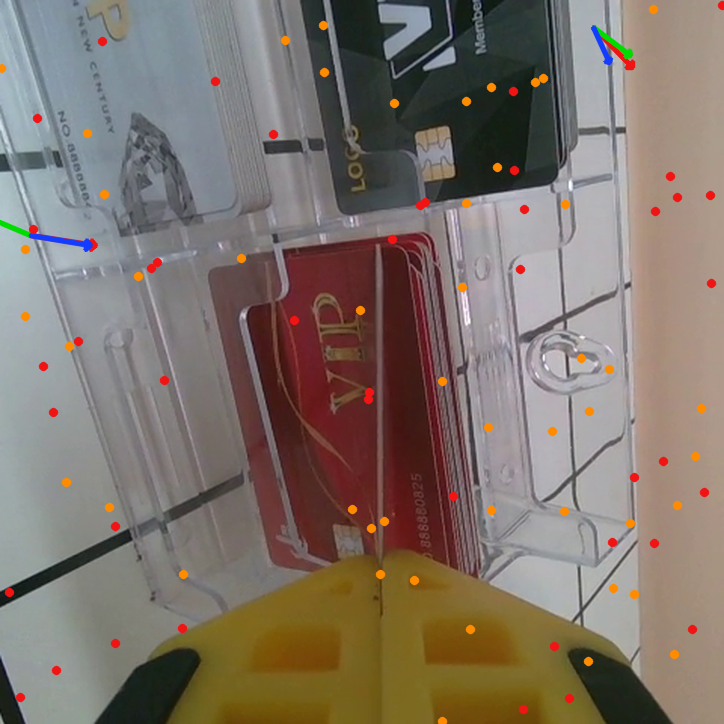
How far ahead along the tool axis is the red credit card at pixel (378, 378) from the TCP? It's 4.8 centimeters.
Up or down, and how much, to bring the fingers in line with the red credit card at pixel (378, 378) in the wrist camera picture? Approximately 1.2 centimeters up.
